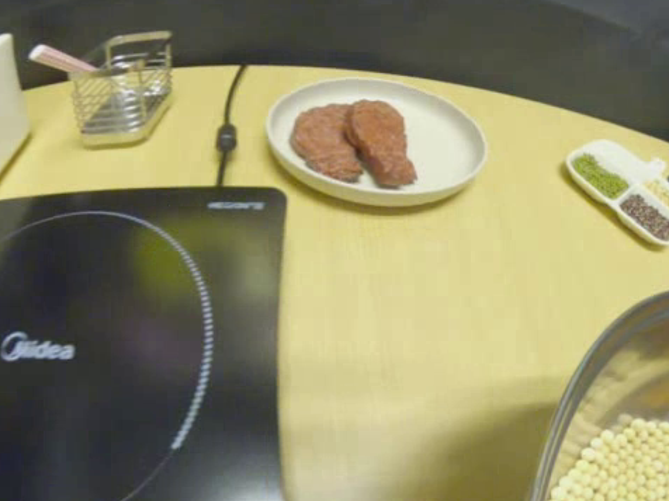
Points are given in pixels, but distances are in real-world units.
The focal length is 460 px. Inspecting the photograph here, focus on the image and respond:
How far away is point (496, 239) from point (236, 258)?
223 millimetres

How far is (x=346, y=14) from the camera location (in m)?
0.521

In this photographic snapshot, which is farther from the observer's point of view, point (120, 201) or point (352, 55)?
point (352, 55)

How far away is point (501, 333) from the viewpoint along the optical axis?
0.305 meters

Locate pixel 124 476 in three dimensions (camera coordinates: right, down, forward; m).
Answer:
(-0.119, 0.121, 0.190)

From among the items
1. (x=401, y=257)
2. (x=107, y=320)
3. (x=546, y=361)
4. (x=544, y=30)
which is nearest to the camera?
(x=107, y=320)

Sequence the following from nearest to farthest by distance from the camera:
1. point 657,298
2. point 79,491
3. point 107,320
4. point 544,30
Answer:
point 657,298 → point 79,491 → point 107,320 → point 544,30

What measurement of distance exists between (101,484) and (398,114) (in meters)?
0.451

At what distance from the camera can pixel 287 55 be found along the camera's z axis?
57.2 cm

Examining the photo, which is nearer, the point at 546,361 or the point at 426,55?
the point at 546,361

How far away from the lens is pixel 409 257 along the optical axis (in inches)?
13.84

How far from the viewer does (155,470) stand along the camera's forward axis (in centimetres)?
19.4

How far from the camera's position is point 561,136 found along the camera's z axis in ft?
1.747

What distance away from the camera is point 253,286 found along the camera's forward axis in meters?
0.275

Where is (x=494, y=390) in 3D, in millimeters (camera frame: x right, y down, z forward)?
(105, 106, 271)

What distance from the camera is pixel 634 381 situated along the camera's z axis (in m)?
0.167

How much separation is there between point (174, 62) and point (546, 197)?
0.529 metres

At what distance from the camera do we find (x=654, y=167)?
1.608 feet

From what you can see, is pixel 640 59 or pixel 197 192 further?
pixel 640 59

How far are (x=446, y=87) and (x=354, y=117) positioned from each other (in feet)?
0.732

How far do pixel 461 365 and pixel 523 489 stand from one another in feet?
0.341

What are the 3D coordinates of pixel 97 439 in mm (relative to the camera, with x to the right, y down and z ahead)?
(-137, 104, 201)

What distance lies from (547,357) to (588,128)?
463 mm
